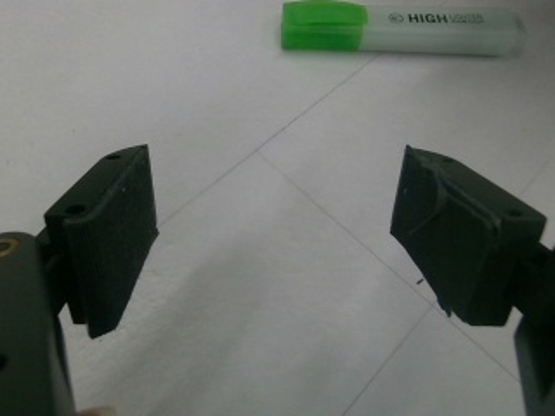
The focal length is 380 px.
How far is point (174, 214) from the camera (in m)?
0.15
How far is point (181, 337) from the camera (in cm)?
13.1
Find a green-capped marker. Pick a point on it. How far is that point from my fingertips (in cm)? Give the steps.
Where the fingertips would meet: pixel (266, 191), depth ≈ 10.8 cm
Green-capped marker: pixel (326, 25), depth ≈ 18.2 cm
Ahead = object depth - fingertip depth = 18.2 - 10.8 = 7.4 cm
Right of the fingertips ≈ 3.3 cm
Down from the fingertips ≈ -8.4 cm
Straight-line distance = √(ahead² + right² + down²) = √(7.4² + 3.3² + (-8.4)²) = 11.7 cm
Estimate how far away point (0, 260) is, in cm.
7.0
